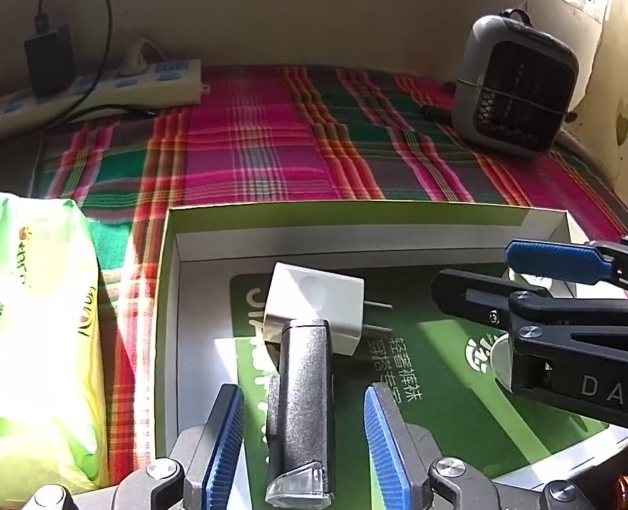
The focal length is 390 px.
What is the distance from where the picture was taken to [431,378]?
0.527ft

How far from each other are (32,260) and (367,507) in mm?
172

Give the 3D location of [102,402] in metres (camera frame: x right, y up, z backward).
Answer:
(-0.080, -0.054, -0.122)

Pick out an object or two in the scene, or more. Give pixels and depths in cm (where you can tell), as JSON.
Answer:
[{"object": "dark grey clipper-like gadget", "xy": [300, 407], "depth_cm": 11.7}, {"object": "shallow green-floored box", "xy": [171, 307]}, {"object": "white plug adapter", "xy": [311, 311], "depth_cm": 15.3}, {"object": "green tissue pack", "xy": [9, 333], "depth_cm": 10.5}]

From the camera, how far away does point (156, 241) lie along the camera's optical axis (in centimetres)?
19.9

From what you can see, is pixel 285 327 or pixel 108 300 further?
pixel 108 300

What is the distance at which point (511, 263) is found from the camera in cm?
18.7

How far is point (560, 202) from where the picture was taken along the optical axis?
303 mm

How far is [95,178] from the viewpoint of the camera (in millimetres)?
236

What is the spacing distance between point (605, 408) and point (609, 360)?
13 mm

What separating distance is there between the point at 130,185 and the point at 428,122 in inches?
11.38

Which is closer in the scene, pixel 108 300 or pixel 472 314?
pixel 472 314

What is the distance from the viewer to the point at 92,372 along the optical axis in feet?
0.395

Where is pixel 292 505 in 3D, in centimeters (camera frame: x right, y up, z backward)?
(-0.6, -7.8, -10.2)

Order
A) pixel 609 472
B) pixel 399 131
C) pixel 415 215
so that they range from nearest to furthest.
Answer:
pixel 609 472, pixel 415 215, pixel 399 131

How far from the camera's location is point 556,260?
16.3 centimetres

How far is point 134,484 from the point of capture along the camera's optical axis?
66 mm

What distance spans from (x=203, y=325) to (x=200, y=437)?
0.267 ft
